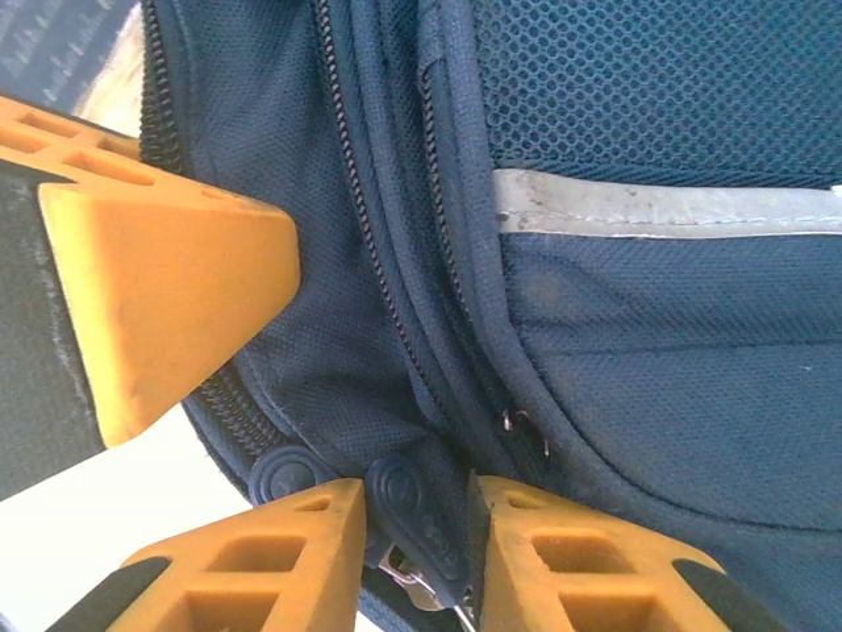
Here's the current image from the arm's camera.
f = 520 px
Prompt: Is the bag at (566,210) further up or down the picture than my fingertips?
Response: up

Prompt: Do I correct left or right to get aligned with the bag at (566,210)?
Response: right

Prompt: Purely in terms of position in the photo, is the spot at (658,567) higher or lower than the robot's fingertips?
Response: lower

